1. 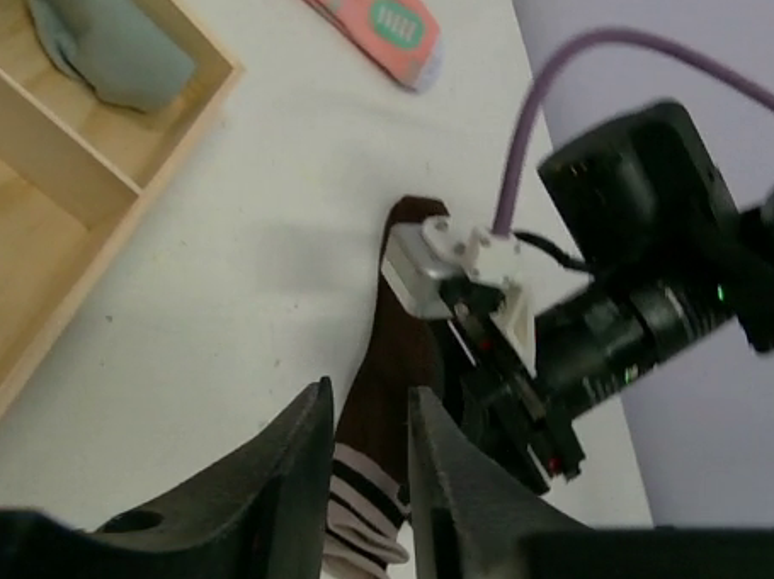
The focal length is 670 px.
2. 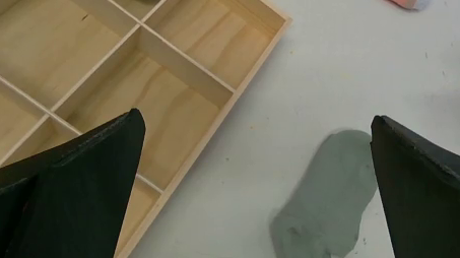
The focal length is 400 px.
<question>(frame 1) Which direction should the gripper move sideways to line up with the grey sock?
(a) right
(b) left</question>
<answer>(b) left</answer>
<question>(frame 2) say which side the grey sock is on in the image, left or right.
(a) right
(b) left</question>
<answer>(a) right</answer>
